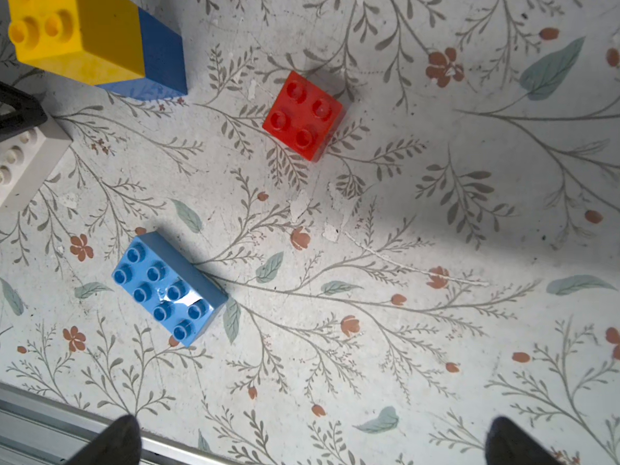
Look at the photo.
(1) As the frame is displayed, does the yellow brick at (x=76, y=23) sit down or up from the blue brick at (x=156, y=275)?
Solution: Up.
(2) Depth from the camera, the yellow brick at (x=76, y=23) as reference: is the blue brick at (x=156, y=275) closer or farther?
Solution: Farther.
